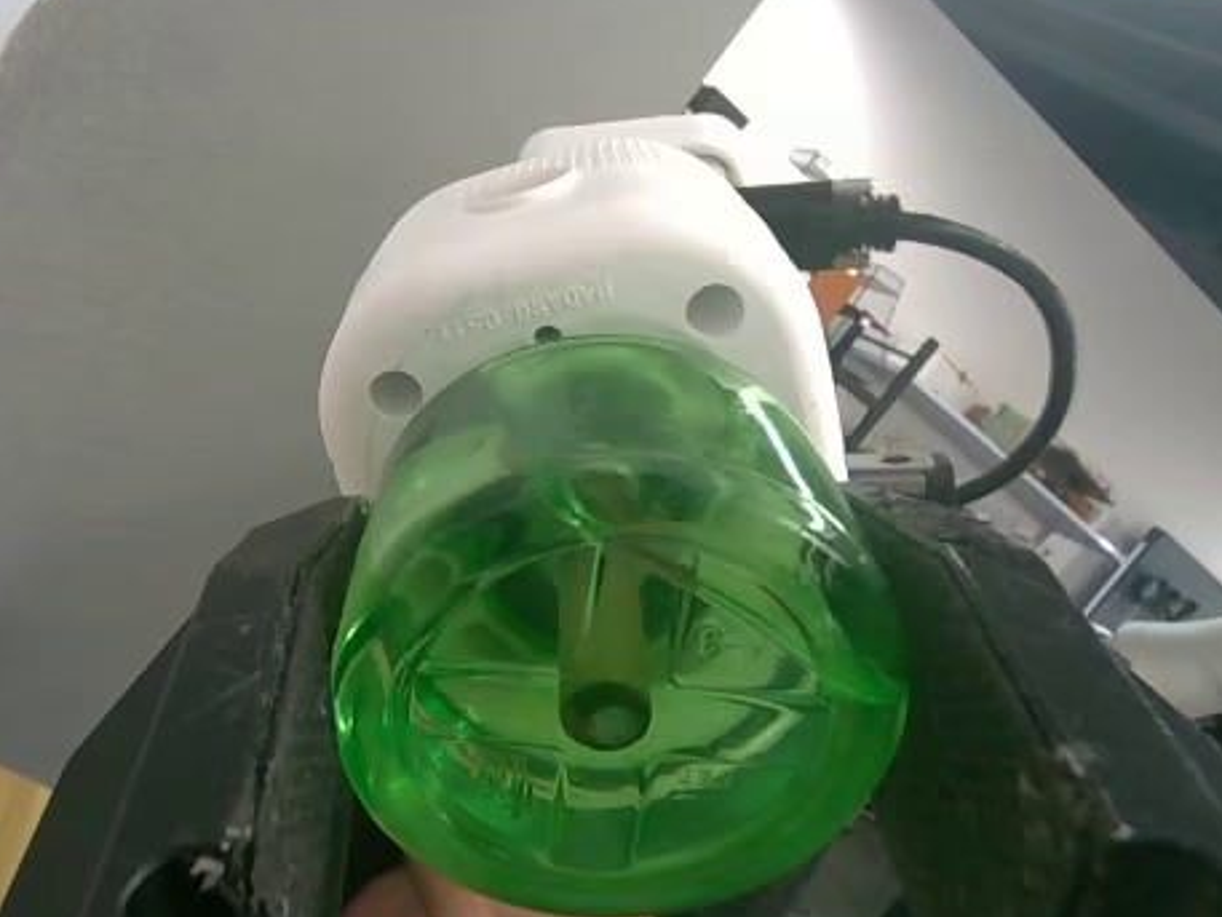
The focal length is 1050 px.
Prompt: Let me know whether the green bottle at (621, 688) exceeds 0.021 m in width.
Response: yes

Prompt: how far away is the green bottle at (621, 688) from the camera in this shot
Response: 8.0 cm

